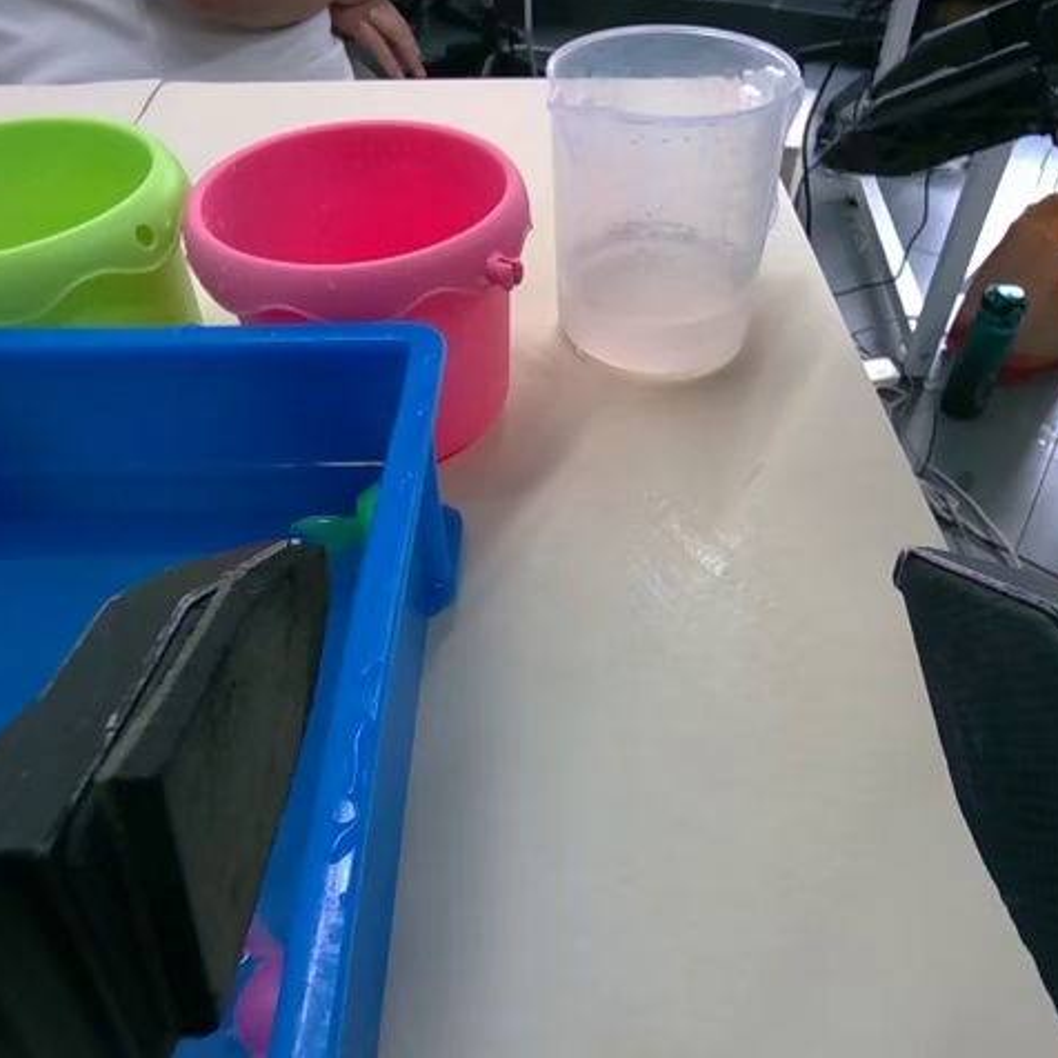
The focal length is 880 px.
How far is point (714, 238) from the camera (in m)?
0.35
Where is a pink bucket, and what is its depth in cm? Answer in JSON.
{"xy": [365, 218], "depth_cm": 36.2}
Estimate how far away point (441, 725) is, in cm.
26.5
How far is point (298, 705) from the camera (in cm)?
8.6
